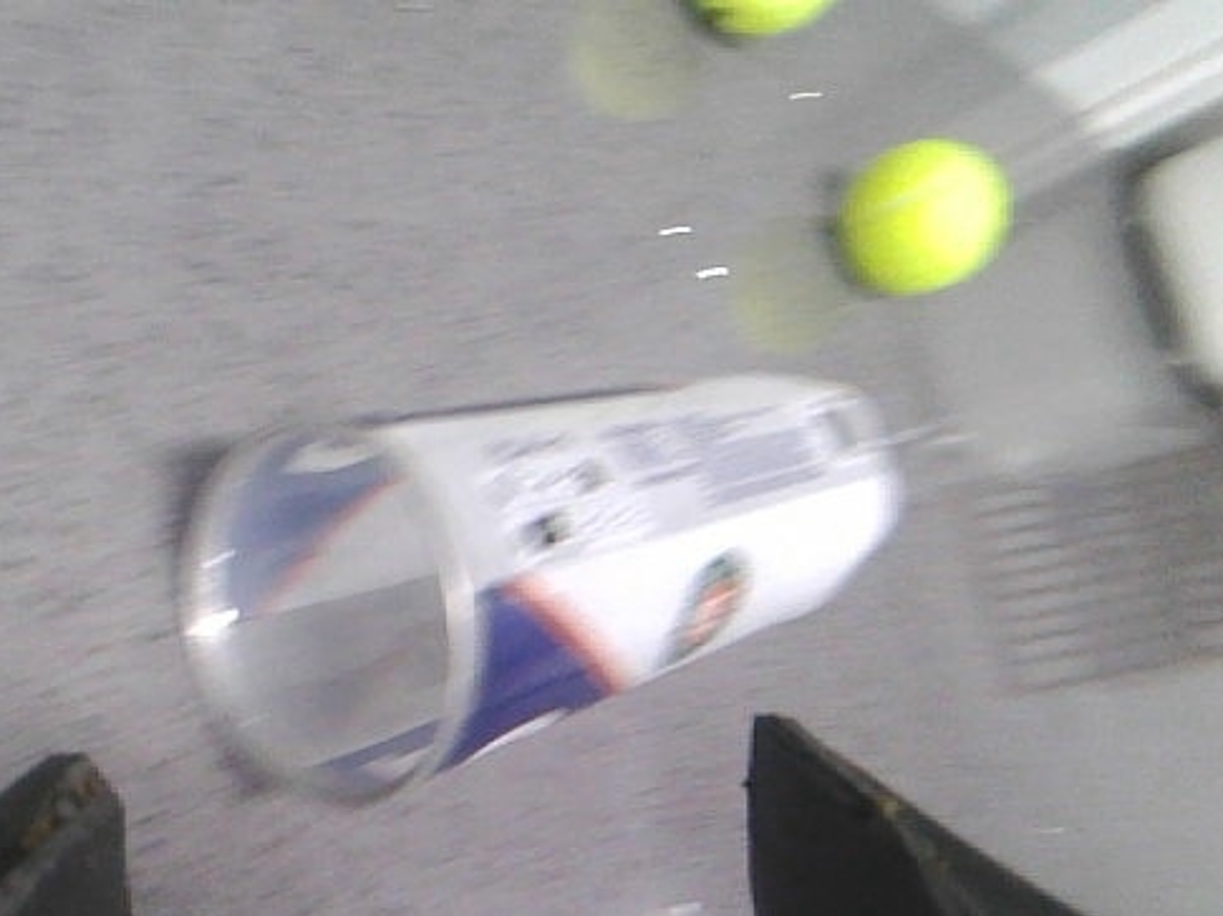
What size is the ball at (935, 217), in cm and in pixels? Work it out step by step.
Physical size: about 7.5 cm
Opposite edges: (838, 217), (1009, 217)
Size in pixels = 1009 - 838 = 171 px
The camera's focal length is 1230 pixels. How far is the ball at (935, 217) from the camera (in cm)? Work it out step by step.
Distance from the camera = focal length * physical size / size in pixels = 1230 * 7.5 / 171 = 53.9 cm
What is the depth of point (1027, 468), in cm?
66.2
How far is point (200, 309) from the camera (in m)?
0.293
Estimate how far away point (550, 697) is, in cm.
23.6
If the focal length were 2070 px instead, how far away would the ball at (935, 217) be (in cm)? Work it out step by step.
Distance from the camera = focal length * physical size / size in pixels = 2070 * 7.5 / 171 = 90.8 cm
